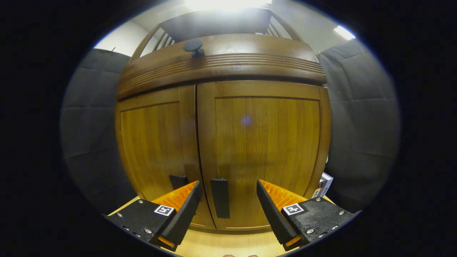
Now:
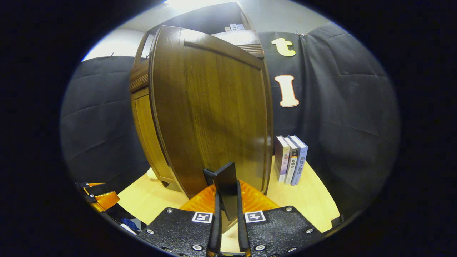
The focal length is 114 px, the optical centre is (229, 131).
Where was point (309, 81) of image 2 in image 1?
hidden
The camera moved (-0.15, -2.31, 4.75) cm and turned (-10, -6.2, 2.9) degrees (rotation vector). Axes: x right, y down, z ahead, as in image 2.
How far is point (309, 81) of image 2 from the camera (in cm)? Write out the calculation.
Same point in image 1: hidden, so can't triangulate
Depth ~ 59.1 cm
